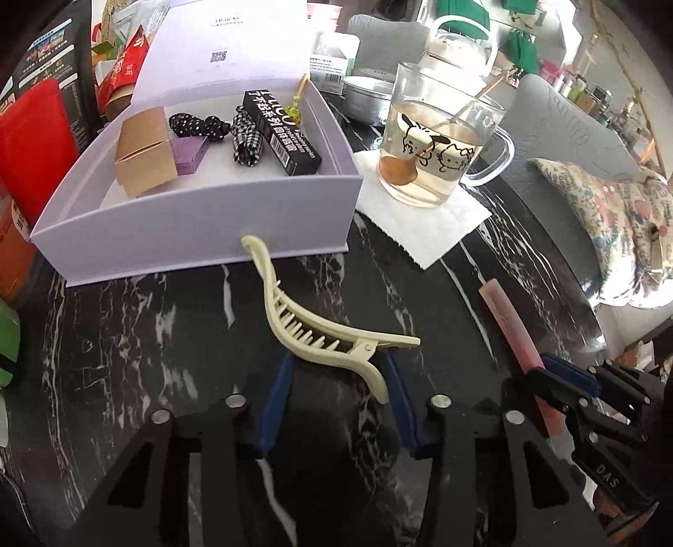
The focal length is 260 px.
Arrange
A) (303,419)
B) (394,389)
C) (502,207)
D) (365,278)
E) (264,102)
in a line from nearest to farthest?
(394,389) → (303,419) → (365,278) → (264,102) → (502,207)

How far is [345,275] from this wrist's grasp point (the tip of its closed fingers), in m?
0.050

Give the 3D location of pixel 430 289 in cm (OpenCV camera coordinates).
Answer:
(6.4, 0.3, 16.5)

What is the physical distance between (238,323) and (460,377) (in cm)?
13.2

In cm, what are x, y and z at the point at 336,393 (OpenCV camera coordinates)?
(0.1, 5.5, 12.2)

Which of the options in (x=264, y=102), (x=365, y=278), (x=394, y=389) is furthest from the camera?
(x=264, y=102)

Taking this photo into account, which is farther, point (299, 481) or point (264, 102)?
point (264, 102)

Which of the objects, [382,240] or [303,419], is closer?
[303,419]

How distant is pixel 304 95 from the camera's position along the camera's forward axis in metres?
0.236

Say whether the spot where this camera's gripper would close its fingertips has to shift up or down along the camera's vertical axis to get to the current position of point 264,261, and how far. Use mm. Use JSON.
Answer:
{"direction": "up", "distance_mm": 47}

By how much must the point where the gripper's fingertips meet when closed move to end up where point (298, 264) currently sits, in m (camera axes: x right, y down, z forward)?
(-0.023, -0.047, 0.028)

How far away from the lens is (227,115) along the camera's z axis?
0.794 ft

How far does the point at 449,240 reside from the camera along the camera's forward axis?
19.1 cm

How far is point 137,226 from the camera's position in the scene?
0.349ft

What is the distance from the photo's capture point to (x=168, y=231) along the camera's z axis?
11.7 centimetres

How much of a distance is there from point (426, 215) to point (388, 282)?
0.081 metres

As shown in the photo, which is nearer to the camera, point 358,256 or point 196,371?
point 196,371

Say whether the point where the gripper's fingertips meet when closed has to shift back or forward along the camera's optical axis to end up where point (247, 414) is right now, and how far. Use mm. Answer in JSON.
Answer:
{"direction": "back", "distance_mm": 58}

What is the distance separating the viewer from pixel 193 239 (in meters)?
0.128

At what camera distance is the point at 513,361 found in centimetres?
14.4

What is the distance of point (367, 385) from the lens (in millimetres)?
119

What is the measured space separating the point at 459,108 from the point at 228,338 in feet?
0.643

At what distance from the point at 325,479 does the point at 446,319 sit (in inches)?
4.67

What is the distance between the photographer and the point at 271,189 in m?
0.116

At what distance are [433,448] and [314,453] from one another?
66 mm

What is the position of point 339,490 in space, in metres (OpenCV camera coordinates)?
(0.002, 0.099, 0.095)

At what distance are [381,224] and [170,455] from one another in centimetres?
18.3
